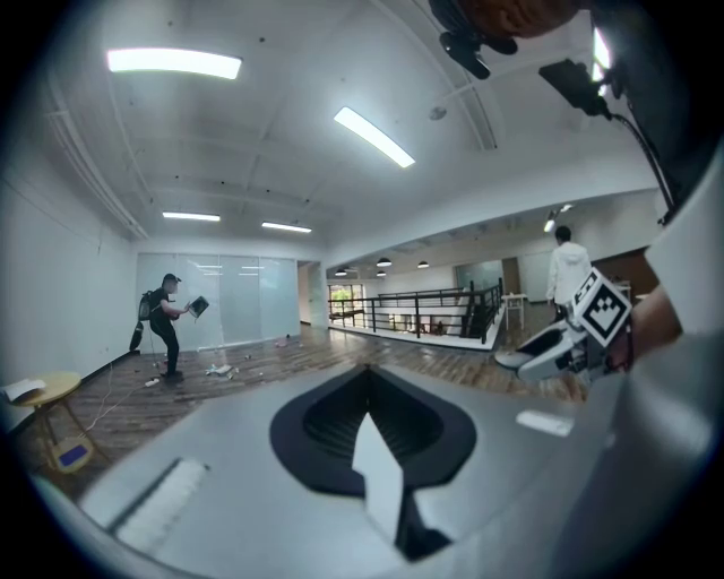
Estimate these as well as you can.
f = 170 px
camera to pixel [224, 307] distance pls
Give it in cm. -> 338.5 cm.
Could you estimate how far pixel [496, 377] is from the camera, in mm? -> 1490 mm.
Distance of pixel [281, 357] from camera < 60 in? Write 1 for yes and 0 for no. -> 0
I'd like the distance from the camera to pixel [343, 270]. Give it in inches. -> 207.2 in.
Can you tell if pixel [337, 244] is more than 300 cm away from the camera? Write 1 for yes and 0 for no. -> 1
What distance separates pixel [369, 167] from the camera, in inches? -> 114.8 in.
